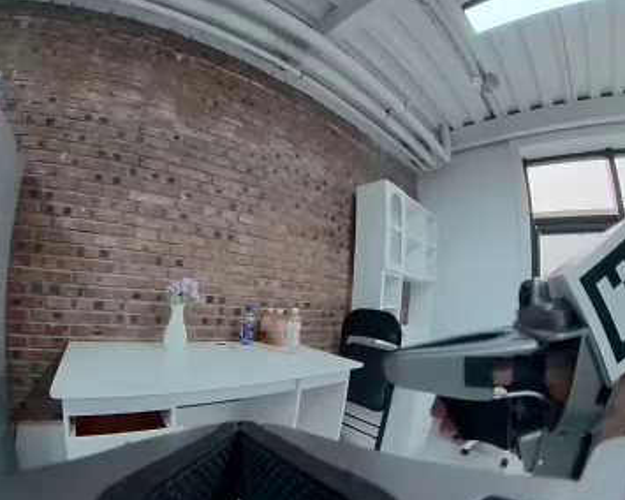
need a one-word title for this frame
Office
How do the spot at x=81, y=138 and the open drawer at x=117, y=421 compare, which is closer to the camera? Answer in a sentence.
Comparing the spot at x=81, y=138 with the open drawer at x=117, y=421, the nearer to the camera is the open drawer at x=117, y=421.
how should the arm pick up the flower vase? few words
Grip the body gently, keep upright
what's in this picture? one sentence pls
A wide-angle view of a room with a brick wall, a white desk holding a vase of flowers and some bottles, a black chair, a white shelf unit, and robot gripper parts in the foreground.
